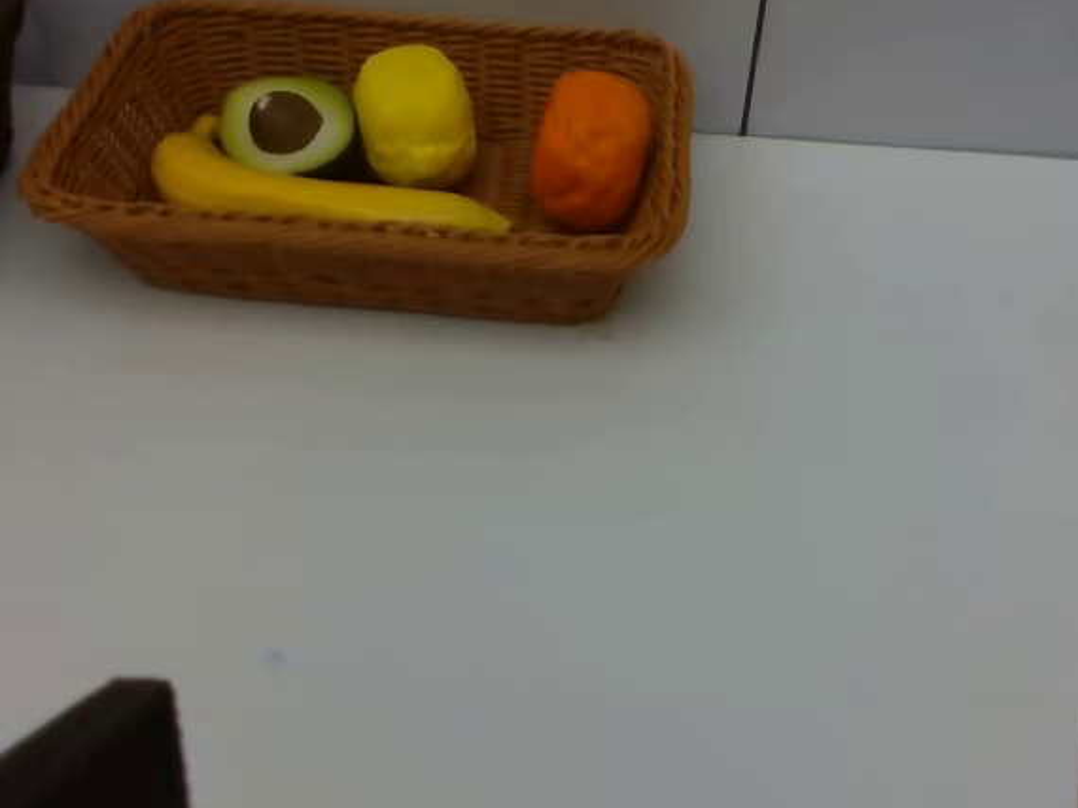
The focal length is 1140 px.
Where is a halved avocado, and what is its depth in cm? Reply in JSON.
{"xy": [288, 123], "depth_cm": 55.8}
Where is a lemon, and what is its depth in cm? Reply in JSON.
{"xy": [409, 93], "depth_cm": 55.1}
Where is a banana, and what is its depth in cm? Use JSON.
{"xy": [195, 175], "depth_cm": 54.2}
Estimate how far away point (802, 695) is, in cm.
42.4
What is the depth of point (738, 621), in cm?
44.5
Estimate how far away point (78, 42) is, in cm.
65.4
